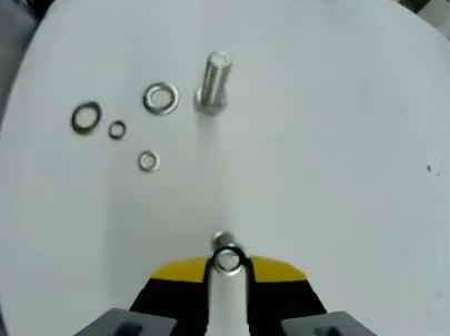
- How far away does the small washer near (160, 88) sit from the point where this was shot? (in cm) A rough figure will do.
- 22 centimeters.
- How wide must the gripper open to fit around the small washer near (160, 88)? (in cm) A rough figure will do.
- 4 centimeters.
